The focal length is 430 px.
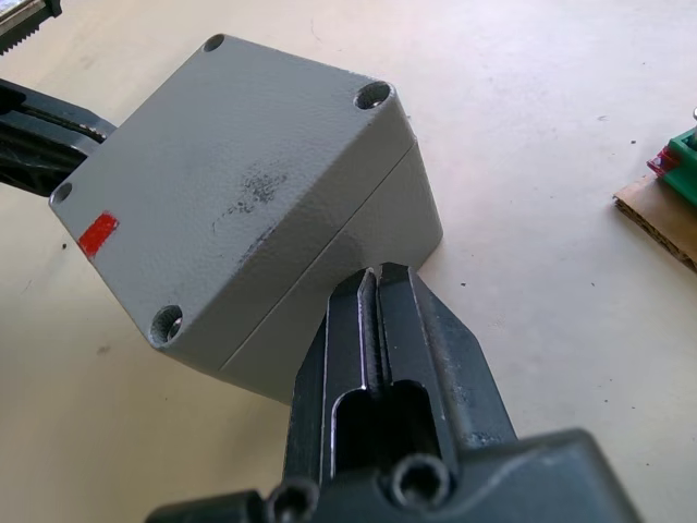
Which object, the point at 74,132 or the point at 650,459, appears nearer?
the point at 650,459

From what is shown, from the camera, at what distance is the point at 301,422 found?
2.53 inches

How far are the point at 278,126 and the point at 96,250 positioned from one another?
5.2 cm

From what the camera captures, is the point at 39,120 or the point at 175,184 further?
the point at 39,120

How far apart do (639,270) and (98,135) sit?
0.17 metres

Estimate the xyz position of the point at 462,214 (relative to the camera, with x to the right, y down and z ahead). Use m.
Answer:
(0.037, -0.015, 0.140)

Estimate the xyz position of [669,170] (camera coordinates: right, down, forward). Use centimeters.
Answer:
(8.8, -2.4, 11.6)

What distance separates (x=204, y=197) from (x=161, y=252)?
0.01 metres

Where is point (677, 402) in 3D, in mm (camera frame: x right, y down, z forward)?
(78, 34, 100)

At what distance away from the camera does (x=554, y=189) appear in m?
0.13

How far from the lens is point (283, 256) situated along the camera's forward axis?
9.0cm

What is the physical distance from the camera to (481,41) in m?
0.17

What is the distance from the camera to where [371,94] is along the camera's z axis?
90 mm

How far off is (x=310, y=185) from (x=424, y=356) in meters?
0.04

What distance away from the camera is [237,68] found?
0.363 ft

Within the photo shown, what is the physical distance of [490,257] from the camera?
0.13 m

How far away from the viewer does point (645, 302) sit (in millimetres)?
112

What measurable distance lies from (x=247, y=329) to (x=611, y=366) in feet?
0.30

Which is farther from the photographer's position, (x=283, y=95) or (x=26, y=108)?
(x=26, y=108)

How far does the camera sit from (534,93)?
154 millimetres

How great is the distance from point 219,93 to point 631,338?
123mm
